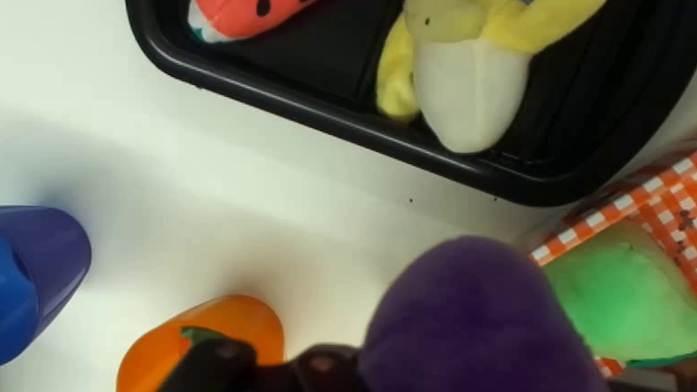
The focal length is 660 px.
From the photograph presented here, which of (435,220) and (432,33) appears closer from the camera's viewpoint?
(432,33)

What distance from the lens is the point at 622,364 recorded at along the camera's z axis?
0.147m

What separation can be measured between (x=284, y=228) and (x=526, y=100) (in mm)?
138

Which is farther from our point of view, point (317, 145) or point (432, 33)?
point (317, 145)

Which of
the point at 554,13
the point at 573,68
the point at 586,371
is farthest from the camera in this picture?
the point at 573,68

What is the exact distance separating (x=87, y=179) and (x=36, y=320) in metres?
0.095

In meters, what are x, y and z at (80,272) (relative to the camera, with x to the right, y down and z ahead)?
(-0.149, 0.043, 0.357)

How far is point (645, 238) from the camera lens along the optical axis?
0.291 meters

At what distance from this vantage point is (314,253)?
359mm

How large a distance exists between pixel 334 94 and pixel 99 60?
12.9 centimetres

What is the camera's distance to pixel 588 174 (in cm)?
30.7

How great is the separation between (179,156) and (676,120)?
24.6 cm

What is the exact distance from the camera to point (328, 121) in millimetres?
320

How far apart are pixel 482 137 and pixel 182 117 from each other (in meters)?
0.160

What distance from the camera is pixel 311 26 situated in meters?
0.338

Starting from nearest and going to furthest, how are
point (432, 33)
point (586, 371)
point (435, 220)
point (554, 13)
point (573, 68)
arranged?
point (586, 371) → point (432, 33) → point (554, 13) → point (573, 68) → point (435, 220)

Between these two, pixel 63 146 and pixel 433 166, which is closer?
pixel 433 166

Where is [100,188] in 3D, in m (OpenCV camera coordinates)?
(-0.140, -0.004, 0.367)

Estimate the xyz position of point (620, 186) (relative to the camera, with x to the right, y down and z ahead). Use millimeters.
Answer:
(106, -3, 271)

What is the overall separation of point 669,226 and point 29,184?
338mm

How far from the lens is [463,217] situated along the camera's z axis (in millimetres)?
346

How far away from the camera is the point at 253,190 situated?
0.357 m

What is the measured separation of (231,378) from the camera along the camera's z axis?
0.386 feet
